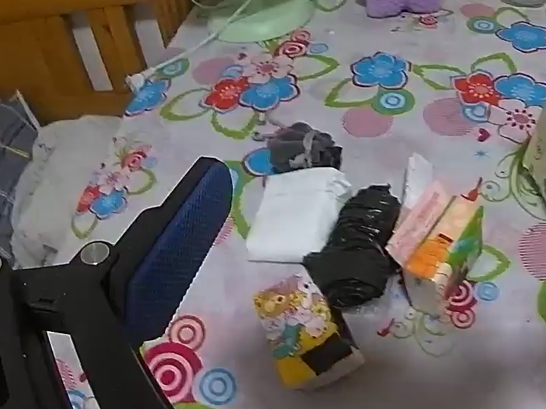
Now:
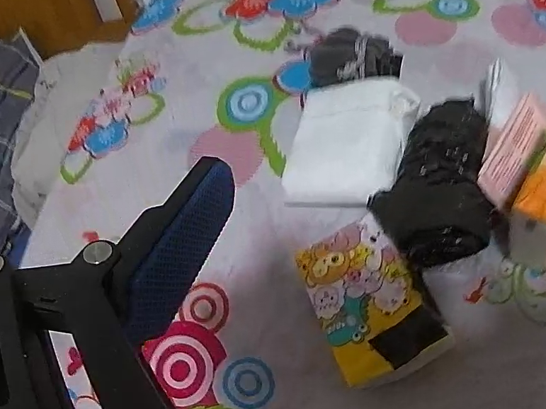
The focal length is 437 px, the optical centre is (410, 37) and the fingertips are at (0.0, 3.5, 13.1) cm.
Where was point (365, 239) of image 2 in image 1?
[301, 286]
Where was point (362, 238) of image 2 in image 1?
[299, 285]
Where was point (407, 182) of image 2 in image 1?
[332, 247]
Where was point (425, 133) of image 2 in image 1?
[349, 212]
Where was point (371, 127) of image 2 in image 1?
[313, 205]
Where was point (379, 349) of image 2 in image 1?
[307, 362]
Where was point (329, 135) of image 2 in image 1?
[282, 210]
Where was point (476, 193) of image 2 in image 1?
[378, 257]
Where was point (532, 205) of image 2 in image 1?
[418, 267]
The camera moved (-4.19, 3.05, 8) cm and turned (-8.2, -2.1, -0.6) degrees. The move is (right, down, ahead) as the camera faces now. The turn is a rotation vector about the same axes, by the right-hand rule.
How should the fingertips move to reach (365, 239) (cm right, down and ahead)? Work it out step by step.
Match in image 1: (301, 286)
Lens distortion: too large to triangulate
Estimated depth ≈ 18.7 cm
Right of the camera ≈ -2.1 cm
Down from the camera ≈ 9.4 cm
Offset = (right, down, depth) − fingertips = (-2.1, 9.4, 18.7) − (0.0, 3.5, 13.1) = (-2.1, 5.9, 5.6) cm
Would closing now pinch that exact spot? no
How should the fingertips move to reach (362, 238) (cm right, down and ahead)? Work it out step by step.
Match in image 1: (299, 285)
Lens distortion: too large to triangulate
Estimated depth ≈ 18.8 cm
Right of the camera ≈ -2.2 cm
Down from the camera ≈ 9.4 cm
Offset = (right, down, depth) − fingertips = (-2.2, 9.4, 18.8) − (0.0, 3.5, 13.1) = (-2.2, 5.9, 5.7) cm
Would closing now pinch that exact spot? no
